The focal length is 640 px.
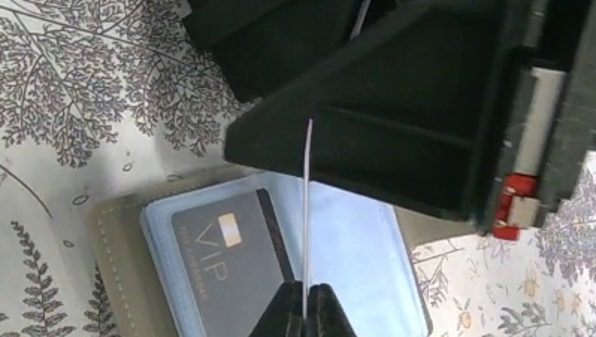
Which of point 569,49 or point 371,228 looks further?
point 371,228

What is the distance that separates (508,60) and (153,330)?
12.8 centimetres

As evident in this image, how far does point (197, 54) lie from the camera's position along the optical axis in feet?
0.830

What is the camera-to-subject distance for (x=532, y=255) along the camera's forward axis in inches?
16.75

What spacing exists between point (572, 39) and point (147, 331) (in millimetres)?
144

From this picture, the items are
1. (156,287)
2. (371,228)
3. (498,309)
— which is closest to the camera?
(156,287)

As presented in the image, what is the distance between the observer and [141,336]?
0.633 ft

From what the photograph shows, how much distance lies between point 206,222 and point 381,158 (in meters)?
0.062

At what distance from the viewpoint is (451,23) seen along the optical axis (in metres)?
0.176

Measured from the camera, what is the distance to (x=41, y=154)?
0.646 ft

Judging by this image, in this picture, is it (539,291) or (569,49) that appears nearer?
(569,49)

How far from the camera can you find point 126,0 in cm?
23.5

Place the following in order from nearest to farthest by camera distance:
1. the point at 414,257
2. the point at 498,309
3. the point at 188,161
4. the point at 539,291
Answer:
the point at 188,161 < the point at 414,257 < the point at 498,309 < the point at 539,291

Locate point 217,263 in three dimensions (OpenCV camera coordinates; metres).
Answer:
(-0.027, 0.032, 0.214)

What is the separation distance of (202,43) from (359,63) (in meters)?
0.083

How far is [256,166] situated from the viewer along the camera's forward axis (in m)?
0.207

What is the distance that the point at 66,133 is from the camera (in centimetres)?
20.5

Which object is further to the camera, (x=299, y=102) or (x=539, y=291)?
(x=539, y=291)

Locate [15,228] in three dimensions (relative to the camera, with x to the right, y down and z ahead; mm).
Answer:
(-81, 18, 185)

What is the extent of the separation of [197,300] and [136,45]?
3.71 inches

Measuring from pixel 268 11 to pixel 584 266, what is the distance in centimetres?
37.4

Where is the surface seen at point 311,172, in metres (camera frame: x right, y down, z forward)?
(0.004, 0.001, 0.204)

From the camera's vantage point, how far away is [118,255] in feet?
0.634
